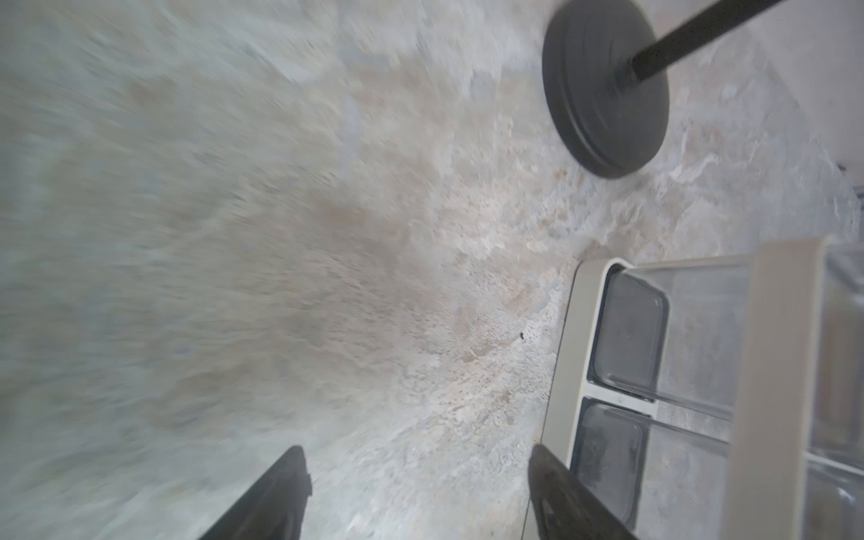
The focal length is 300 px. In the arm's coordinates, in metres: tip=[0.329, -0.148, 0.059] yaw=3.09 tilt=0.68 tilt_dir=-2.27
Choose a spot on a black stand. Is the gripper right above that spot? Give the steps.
Black stand: pixel (607, 62)
Going straight down, the gripper lands at: (376, 409)
Error right in the image ≈ 0.136 m
Error up in the image ≈ 0.181 m
Image right, in the arm's axes = (cos(yaw), sin(yaw)) = (cos(3.09), sin(3.09)) = (-0.999, 0.052)
Image up, in the arm's axes = (-sin(yaw), cos(yaw)) = (-0.052, -0.999)
Move = error right × image right + error up × image up = 0.136 × (-0.999, 0.052) + 0.181 × (-0.052, -0.999) = (-0.145, -0.174) m
Target = tip + move = (0.329, -0.148) + (-0.145, -0.174) = (0.184, -0.322) m
Distance to move = √((-0.145)² + (-0.174)²) = 0.226 m
Lined up (within 0.02 m)? 0.226 ≥ 0.02, so no
